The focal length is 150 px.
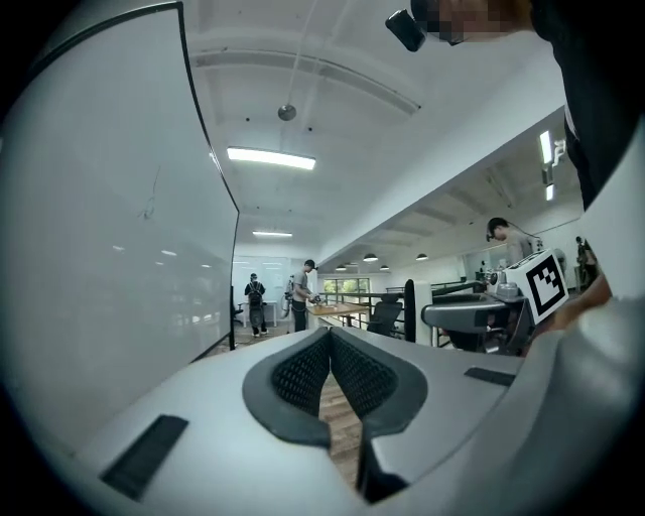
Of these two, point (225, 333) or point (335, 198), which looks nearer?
point (225, 333)

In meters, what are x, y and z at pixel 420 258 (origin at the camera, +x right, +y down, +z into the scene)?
(3.570, 0.085, 5.099)

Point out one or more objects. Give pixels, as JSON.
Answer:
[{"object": "whiteboard", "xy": [102, 222]}]

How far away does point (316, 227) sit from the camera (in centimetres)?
628.4

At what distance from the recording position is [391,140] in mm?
2222

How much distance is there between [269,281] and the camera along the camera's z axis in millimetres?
5482

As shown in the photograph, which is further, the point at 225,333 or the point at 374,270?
the point at 374,270

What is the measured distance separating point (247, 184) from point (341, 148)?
2.489 m

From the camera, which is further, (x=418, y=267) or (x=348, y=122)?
(x=418, y=267)

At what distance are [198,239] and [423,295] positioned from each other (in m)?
0.803

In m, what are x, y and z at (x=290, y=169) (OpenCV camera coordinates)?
(-0.761, -1.954, 3.120)

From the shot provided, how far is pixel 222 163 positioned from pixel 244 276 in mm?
3847

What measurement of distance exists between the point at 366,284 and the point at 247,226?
17.136 ft

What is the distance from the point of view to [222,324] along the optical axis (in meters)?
0.832

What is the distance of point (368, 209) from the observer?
3.030 meters

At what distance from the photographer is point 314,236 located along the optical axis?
643.9cm

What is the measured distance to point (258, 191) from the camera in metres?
3.808

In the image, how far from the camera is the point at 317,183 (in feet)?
12.036
